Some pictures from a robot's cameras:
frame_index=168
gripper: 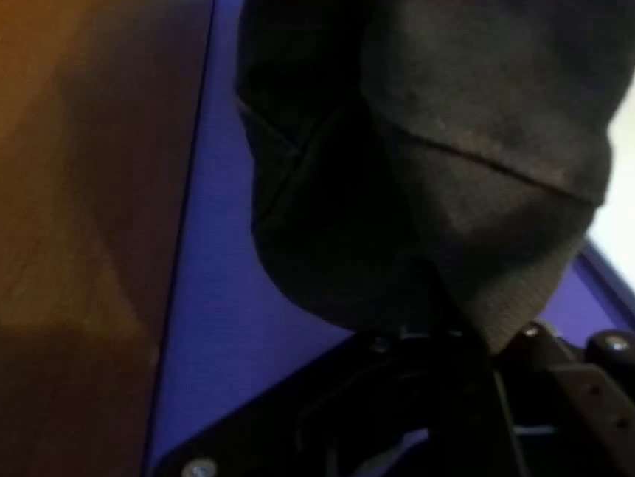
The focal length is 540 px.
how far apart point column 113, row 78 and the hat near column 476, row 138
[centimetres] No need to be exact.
48 cm
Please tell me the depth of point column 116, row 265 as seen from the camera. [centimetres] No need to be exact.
38 cm
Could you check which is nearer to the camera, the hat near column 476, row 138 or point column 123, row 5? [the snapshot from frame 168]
The hat near column 476, row 138
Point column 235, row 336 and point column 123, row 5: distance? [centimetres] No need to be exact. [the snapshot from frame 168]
41 cm
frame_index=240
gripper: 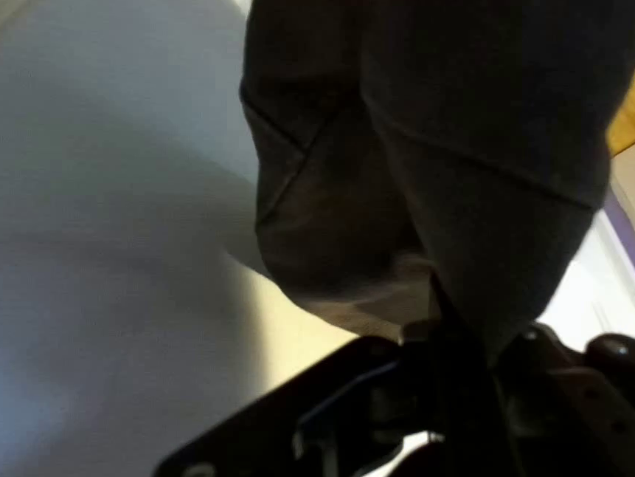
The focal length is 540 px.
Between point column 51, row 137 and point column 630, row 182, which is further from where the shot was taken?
Point column 630, row 182
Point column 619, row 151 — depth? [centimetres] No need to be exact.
164 cm
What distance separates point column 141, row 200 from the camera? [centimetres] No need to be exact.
23 cm
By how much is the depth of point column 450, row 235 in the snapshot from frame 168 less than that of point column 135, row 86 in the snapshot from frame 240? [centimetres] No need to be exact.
17 cm
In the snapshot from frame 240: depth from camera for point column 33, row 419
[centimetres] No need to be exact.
16 cm
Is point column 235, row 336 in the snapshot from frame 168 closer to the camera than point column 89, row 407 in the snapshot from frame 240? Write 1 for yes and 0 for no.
0
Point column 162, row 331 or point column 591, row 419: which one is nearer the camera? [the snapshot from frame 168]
Point column 591, row 419
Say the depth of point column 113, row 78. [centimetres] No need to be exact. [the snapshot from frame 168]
51 cm
